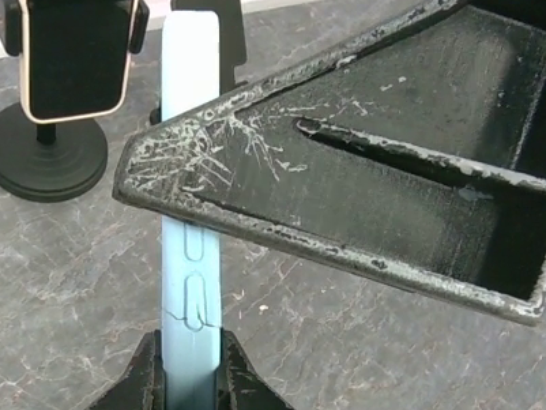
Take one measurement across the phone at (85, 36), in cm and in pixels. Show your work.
Physical span ≈ 7.1 cm
Opposite edges: (22, 36), (130, 36)
Apparent span = 130 − 22 = 108 px
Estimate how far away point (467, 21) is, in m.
0.103
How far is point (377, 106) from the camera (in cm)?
10.4
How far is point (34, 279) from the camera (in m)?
0.443
